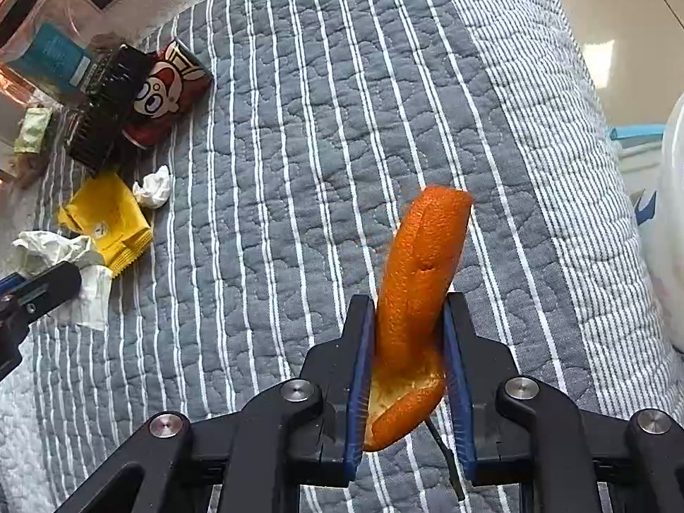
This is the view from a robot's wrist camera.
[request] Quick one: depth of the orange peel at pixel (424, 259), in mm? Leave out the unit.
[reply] 109
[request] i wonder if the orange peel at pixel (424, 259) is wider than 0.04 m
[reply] No.
